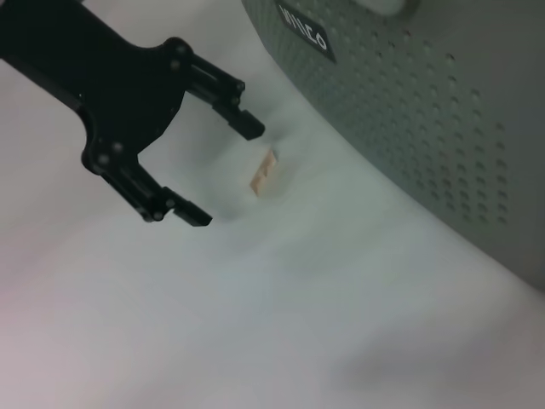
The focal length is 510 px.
Measured in 3D, the distance from point [519, 375] to the small tan block at [265, 173] is 19.4 cm.
Measured from the camera, point [382, 375] is 26.3 cm away.
The small tan block at [265, 173] sits 35.4 cm from the camera.
How much farther point [77, 218] is than point [532, 358] from the camera: 16.6 cm.
Between point [519, 375] and point [426, 231], the one lying at greater depth is point [426, 231].
